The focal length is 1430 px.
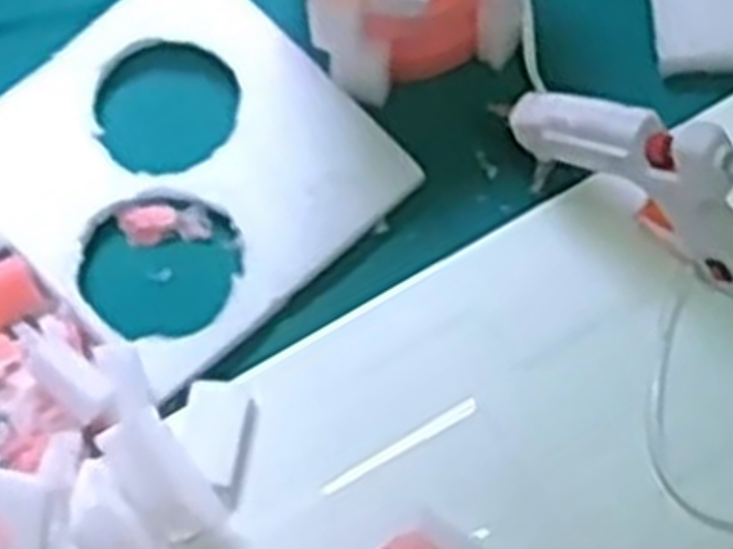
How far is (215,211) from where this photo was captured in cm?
73.3

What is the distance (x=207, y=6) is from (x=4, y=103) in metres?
0.115

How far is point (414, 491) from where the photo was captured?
680 millimetres

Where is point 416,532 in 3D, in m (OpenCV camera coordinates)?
(0.022, 0.111, 0.612)

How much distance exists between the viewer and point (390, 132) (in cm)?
74.7

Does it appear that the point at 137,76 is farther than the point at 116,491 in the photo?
Yes

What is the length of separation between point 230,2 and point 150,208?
0.115 meters

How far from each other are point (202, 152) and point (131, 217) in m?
0.048

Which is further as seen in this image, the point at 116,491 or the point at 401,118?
the point at 401,118

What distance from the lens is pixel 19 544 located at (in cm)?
65.6

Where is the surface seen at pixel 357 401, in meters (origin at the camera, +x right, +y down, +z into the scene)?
(-0.004, 0.062, 0.696)

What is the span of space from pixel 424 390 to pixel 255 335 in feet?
0.288

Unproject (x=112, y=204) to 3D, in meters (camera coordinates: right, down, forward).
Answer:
(-0.127, -0.035, 0.735)

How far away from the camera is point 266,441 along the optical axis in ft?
2.249

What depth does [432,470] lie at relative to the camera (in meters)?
0.684

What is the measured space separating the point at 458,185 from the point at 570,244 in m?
0.070

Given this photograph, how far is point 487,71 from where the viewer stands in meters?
0.763

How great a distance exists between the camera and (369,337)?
0.707 m

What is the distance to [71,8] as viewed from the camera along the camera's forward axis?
788 mm

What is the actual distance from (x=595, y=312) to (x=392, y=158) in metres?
0.129
